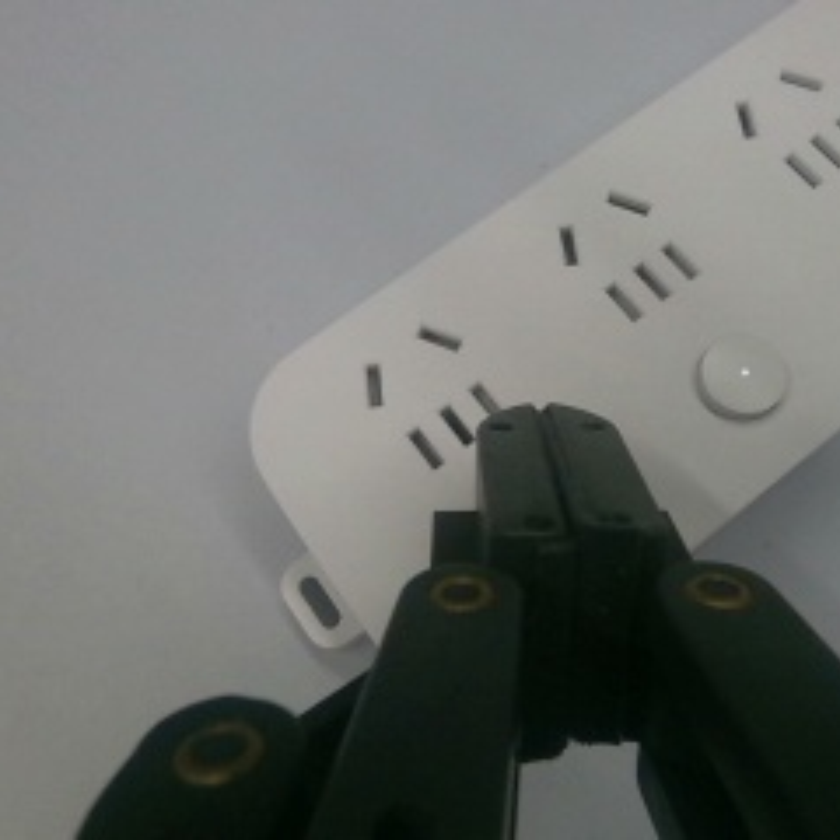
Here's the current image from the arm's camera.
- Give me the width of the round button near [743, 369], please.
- Just about 1.5 centimetres.
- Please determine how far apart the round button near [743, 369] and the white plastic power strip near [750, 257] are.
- Looks like 2.1 centimetres.
